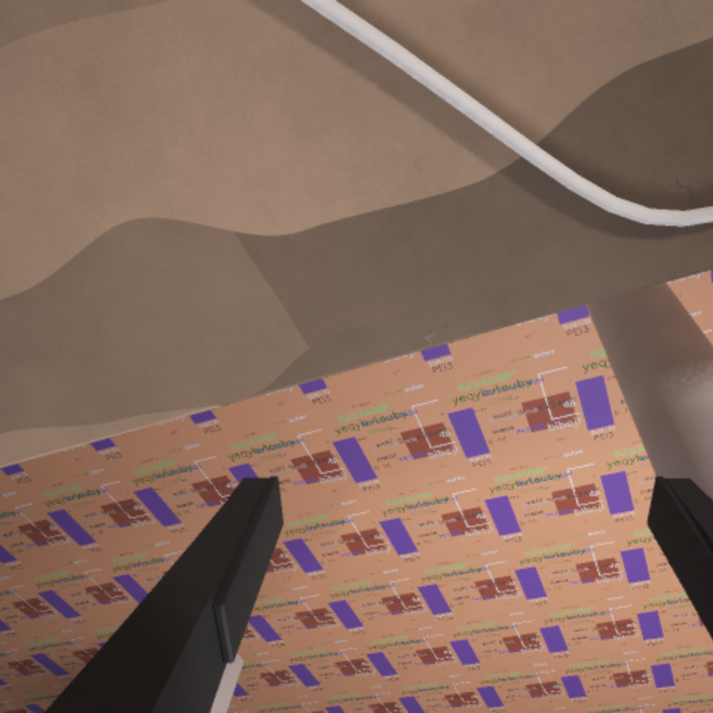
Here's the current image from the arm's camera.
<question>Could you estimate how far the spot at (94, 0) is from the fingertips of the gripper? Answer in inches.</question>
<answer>5.0</answer>
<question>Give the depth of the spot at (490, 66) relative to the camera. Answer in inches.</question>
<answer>4.6</answer>
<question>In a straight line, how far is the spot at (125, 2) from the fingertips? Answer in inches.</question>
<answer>4.9</answer>
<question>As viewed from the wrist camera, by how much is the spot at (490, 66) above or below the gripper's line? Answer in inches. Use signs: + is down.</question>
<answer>-2.8</answer>
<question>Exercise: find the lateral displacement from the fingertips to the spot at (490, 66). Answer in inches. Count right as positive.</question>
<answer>0.3</answer>
